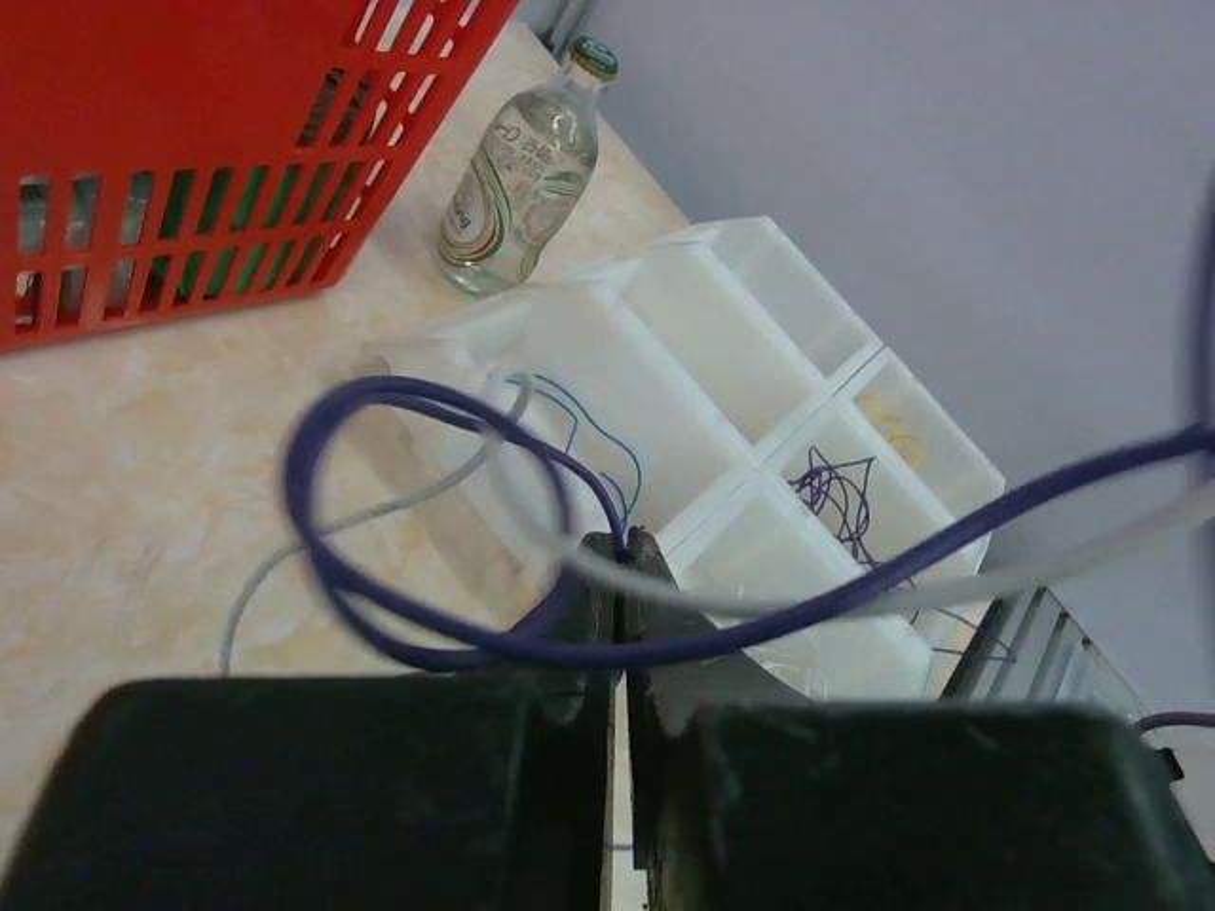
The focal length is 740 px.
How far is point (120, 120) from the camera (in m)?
0.241
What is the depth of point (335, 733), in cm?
3.3
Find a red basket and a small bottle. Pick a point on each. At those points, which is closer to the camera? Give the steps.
Red basket: pixel (204, 156), depth ≈ 27.5 cm
Small bottle: pixel (521, 188), depth ≈ 41.9 cm
Comparison: 27.5 < 41.9
Closer to the camera: red basket
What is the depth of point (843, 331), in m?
0.581
